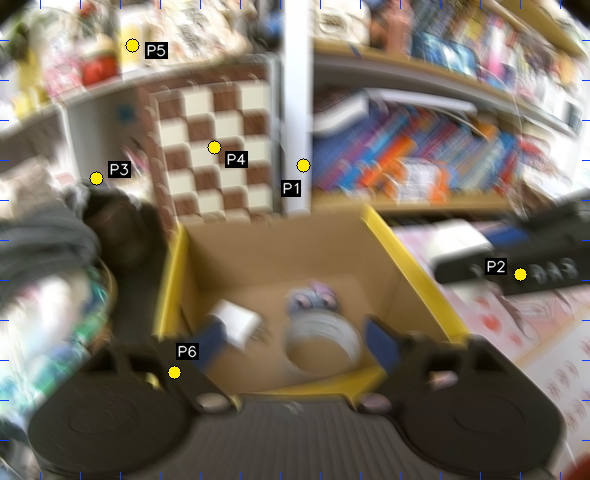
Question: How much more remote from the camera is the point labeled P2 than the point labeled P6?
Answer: 0.9 in

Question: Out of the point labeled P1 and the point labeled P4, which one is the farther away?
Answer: the point labeled P1

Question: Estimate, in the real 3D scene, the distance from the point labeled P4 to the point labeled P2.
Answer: 11.8 in

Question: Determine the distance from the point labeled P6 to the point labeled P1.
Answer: 15.3 in

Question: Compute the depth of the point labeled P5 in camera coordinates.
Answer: 11.0 in

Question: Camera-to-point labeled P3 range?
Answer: 18.2 in

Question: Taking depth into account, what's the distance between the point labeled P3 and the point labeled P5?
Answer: 11.8 in

